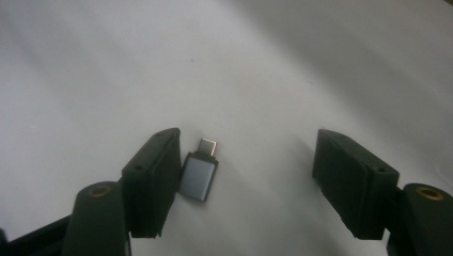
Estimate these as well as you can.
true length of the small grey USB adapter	0.027 m.
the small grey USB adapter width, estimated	0.014 m.
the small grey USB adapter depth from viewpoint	0.102 m.
